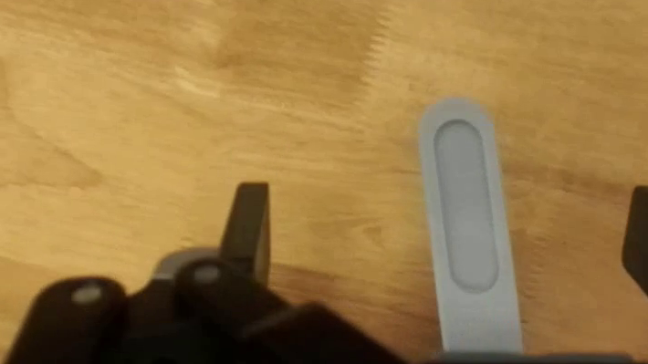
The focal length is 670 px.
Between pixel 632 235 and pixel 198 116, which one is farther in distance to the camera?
pixel 198 116

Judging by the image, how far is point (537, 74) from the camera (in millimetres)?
253

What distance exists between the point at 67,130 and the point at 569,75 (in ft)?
0.622

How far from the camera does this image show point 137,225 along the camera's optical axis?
0.249 m

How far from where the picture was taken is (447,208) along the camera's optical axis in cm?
15.9

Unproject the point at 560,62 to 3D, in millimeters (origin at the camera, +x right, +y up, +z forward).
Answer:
(90, 46, 253)

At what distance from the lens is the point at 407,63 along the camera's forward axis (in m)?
0.250

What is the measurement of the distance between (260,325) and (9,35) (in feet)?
0.636

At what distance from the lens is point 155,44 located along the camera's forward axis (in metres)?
0.244

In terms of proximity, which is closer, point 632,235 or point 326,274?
point 632,235

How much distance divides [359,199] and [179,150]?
69mm

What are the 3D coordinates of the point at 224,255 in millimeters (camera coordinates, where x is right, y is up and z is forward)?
(-18, -13, 124)

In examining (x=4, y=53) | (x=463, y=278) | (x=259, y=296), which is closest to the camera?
(x=259, y=296)

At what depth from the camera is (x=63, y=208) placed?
24.7 cm

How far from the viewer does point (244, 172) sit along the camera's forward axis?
250mm

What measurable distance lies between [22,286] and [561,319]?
20.2 cm

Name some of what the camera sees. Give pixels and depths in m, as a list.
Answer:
- handle (468,216): 0.159 m

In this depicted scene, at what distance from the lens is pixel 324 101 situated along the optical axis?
0.818 ft
